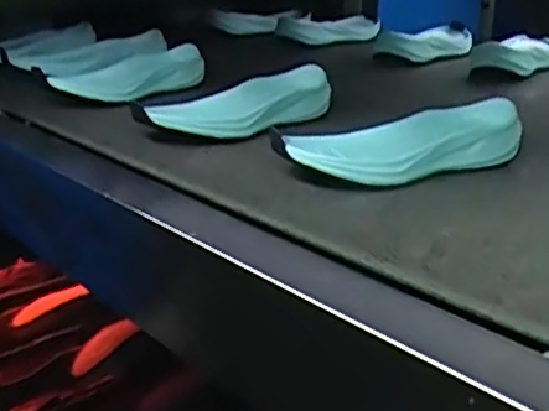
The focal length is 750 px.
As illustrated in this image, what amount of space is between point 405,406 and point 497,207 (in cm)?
21.2

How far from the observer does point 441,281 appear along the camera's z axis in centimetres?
40.8

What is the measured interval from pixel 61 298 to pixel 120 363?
238mm

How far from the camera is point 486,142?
0.58 m

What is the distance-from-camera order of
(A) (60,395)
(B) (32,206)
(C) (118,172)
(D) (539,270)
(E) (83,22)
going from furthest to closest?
1. (A) (60,395)
2. (E) (83,22)
3. (B) (32,206)
4. (C) (118,172)
5. (D) (539,270)

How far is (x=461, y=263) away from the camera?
0.43 meters

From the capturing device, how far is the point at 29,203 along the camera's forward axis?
95.9 cm

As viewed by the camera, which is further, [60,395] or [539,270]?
[60,395]

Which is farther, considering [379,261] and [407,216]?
[407,216]

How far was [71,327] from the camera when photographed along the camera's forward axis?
1.30 metres

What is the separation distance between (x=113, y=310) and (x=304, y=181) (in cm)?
85.6

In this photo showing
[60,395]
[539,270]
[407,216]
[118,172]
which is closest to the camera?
[539,270]

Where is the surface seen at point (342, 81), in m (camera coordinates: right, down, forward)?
(0.085, -0.155, 0.940)

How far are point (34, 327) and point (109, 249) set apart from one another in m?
0.23

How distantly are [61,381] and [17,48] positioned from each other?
0.54 meters

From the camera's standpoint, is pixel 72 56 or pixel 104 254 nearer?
pixel 72 56

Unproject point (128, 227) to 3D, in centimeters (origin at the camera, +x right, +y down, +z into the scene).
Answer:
(-22.3, 3.3, 116.1)

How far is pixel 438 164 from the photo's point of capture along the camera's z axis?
22.47 inches

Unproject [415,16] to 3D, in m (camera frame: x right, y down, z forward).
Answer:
(0.265, -0.355, 1.408)

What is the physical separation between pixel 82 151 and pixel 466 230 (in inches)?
14.14

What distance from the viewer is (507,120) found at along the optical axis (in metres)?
0.59

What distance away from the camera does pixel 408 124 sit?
0.61m

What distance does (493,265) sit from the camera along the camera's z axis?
16.70 inches
